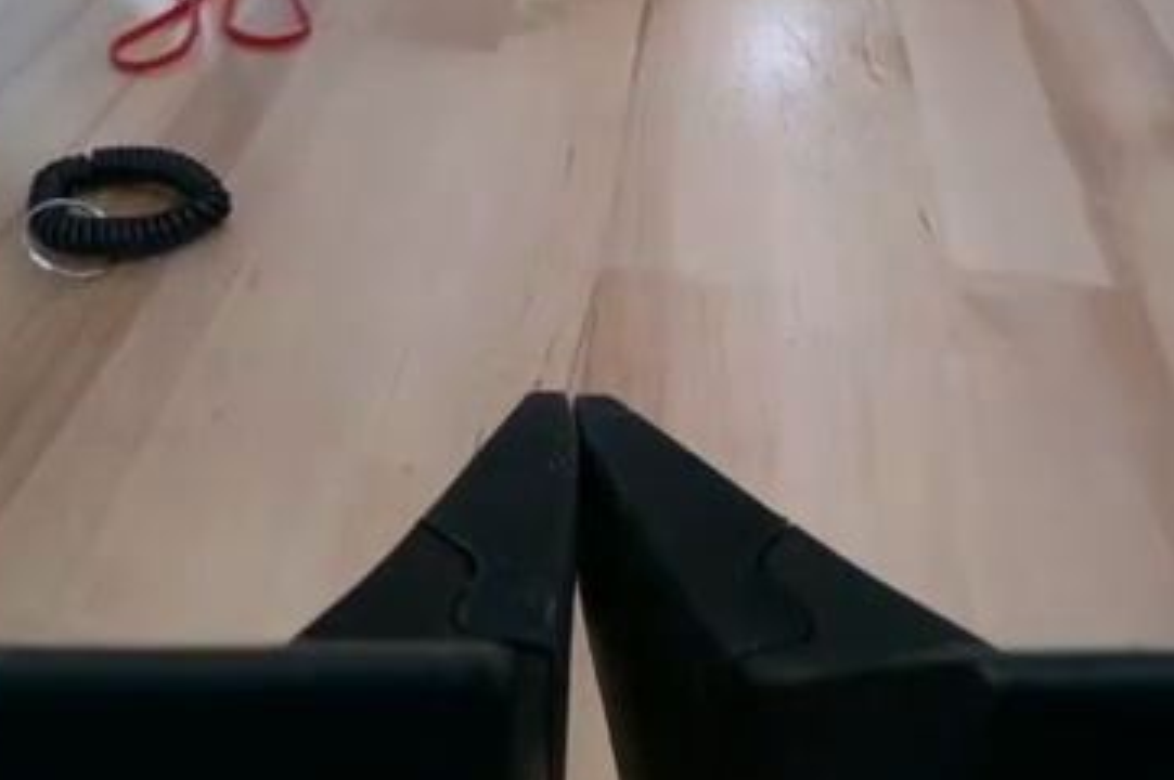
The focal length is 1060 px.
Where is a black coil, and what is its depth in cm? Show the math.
Position in the image: (105, 238)
Endpoints: (30, 203), (229, 203)
Size in pixels = 229 − 30 = 199 px
Actual size ≈ 5.2 cm
Depth = focal length × actual size / size in pixels = 1060 × 5.2 / 199 = 27.7 cm
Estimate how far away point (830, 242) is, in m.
0.29
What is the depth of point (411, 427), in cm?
23.7
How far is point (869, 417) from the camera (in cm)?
24.0
